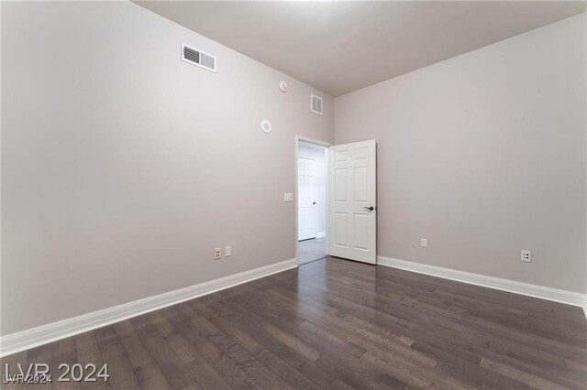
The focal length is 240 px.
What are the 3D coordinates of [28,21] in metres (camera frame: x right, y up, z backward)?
(-2.06, 1.35, -1.89)

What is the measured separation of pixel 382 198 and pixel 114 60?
3.81 m

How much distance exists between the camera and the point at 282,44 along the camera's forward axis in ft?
9.83

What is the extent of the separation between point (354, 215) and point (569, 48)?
10.2 feet

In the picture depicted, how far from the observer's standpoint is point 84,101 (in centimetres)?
211

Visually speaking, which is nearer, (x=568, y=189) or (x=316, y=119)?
(x=568, y=189)

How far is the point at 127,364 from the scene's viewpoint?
1664 millimetres

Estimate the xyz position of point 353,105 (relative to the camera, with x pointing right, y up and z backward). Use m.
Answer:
(1.08, 1.61, -4.37)

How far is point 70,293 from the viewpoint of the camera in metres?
2.04

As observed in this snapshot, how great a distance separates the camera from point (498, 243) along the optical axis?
9.70 ft

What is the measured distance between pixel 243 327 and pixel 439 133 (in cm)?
347

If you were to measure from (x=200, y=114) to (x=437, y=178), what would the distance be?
326 centimetres

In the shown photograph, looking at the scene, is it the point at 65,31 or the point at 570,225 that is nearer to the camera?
the point at 65,31

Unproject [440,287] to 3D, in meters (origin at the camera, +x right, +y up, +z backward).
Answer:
(1.81, -1.14, -2.98)

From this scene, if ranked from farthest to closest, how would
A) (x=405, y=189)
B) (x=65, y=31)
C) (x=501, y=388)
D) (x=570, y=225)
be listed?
1. (x=405, y=189)
2. (x=570, y=225)
3. (x=65, y=31)
4. (x=501, y=388)

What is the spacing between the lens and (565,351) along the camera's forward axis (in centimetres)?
178

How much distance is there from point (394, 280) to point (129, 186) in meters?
3.29

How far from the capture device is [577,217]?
2521mm

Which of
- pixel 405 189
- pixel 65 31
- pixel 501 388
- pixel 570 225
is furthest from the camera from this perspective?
pixel 405 189

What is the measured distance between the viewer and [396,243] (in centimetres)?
383

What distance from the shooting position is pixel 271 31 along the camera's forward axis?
2750 mm

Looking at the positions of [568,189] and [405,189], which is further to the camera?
[405,189]

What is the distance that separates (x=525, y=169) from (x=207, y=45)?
13.0 feet
